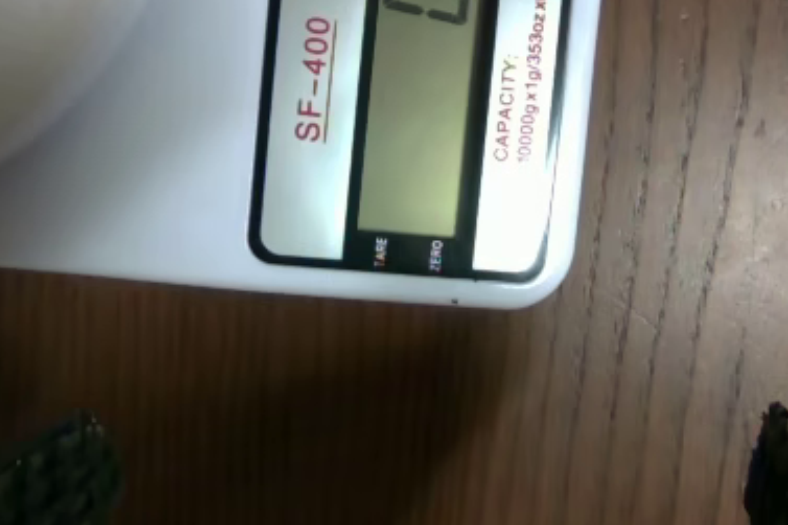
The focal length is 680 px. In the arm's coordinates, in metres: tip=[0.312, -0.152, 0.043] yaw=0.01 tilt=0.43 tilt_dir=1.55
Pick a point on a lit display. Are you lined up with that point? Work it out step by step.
Lit display: at (419, 88)
Where the gripper would land: (431, 365)
Offset right in the image ≈ -0.002 m
Offset up in the image ≈ 0.057 m
Image right, in the arm's axes = (cos(yaw), sin(yaw)) = (cos(0.01), sin(0.01)) = (1.000, 0.010)
Image up, in the arm's axes = (-sin(yaw), cos(yaw)) = (-0.010, 1.000)
Move = offset right * image right + offset up * image up = -0.002 * (1.000, 0.010) + 0.057 * (-0.010, 1.000) = (-0.003, 0.057) m
Target = tip + move = (0.312, -0.152) + (-0.003, 0.057) = (0.309, -0.095) m
Length of the move = sqrt((-0.003)^2 + 0.057^2) = 0.057 m
Lined up (within 0.02 m)? 0.057 >= 0.02, so no
